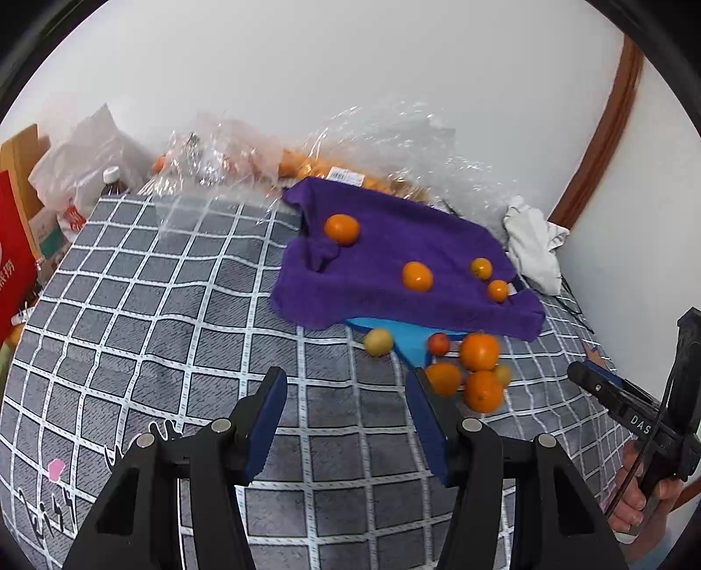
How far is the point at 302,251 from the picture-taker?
23.7 cm

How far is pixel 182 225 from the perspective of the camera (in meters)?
0.256

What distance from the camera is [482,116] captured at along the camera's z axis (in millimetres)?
412

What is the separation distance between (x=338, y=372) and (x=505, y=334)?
232mm

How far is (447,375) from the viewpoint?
20.6cm

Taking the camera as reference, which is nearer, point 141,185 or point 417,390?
point 417,390

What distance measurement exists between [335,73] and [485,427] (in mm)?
532

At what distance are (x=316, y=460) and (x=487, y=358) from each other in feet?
0.578

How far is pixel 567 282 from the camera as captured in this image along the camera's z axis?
582 mm

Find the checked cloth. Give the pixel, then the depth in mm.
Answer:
(175,307), 192 mm

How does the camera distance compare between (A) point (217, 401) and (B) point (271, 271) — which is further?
(B) point (271, 271)

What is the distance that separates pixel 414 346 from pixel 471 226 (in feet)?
0.936

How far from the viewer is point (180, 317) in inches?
7.35

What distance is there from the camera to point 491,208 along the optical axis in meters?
0.495

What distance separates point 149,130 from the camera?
34.7 centimetres

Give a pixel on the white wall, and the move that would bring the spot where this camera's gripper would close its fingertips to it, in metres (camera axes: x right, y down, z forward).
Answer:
(350,87), offset (0.009, -0.427, 0.241)

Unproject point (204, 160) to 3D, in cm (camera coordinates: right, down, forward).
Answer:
(-18.8, -19.1, 28.3)

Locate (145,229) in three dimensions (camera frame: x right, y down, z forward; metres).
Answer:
(-0.230, -0.087, 0.236)

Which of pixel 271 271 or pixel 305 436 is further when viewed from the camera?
pixel 271 271
